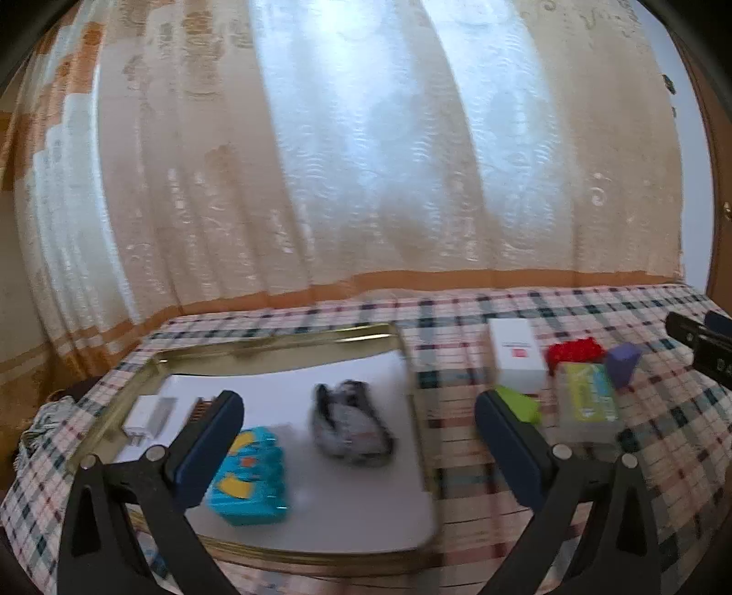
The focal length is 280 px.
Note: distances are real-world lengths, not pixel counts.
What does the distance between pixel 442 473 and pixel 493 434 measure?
10.0 centimetres

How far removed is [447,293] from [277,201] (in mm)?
284

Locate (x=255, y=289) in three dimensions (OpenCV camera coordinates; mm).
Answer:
(-180, -41, 464)

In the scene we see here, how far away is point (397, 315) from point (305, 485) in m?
0.259

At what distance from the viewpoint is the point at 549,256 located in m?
0.350

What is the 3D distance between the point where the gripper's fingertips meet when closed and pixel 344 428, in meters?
0.055

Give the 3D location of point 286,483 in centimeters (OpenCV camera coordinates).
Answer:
(-4.9, 11.7, 16.3)

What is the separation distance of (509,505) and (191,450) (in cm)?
17.3

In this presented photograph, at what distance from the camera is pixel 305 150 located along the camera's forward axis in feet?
1.078

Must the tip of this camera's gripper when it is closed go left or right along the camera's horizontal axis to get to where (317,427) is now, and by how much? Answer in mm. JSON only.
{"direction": "left", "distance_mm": 27}

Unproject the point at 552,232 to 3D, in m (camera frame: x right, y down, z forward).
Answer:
(0.287, -0.120, 0.329)

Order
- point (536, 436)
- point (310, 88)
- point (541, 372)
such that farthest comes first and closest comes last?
point (310, 88)
point (541, 372)
point (536, 436)

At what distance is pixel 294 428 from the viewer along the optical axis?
21.1 cm

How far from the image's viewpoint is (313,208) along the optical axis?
37.3cm

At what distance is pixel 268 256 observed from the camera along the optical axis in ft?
1.384

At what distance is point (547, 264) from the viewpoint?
1.173 ft

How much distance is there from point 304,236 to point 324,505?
0.347 metres

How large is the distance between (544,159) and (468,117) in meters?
0.118

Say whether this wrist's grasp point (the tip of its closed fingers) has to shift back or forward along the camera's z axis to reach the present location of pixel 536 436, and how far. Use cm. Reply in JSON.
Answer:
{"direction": "back", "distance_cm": 6.2}

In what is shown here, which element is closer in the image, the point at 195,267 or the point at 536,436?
the point at 536,436

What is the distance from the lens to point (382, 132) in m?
0.334

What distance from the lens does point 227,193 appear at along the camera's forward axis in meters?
0.393

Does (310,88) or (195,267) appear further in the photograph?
(195,267)

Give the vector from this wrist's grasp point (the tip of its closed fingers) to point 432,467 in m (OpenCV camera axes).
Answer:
(0.051, 0.070, 0.034)

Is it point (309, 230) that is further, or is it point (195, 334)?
point (195, 334)

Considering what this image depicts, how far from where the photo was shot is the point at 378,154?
354 millimetres

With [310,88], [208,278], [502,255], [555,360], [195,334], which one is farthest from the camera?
[208,278]
